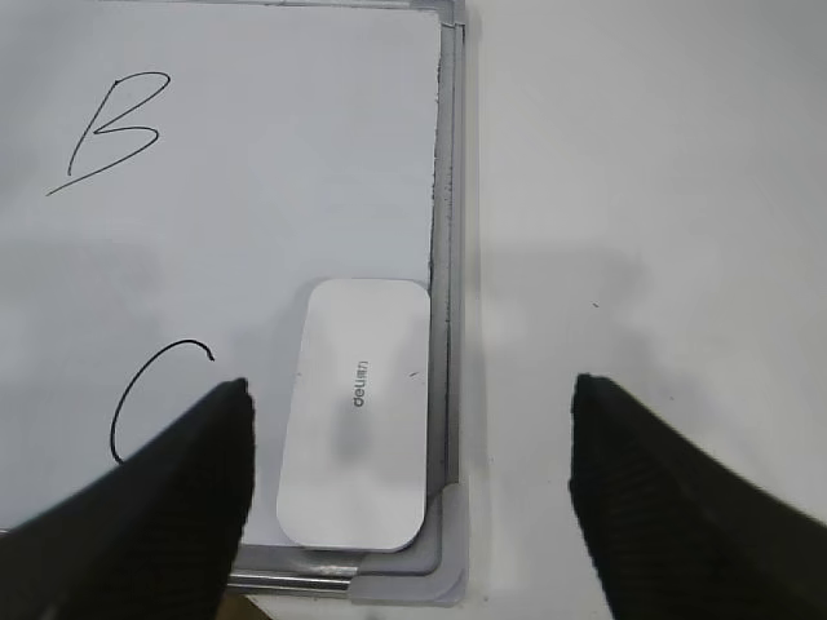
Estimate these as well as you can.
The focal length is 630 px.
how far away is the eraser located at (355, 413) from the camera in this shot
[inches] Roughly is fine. 11 in
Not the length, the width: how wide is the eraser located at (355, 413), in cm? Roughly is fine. 6 cm
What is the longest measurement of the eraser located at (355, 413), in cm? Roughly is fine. 13 cm
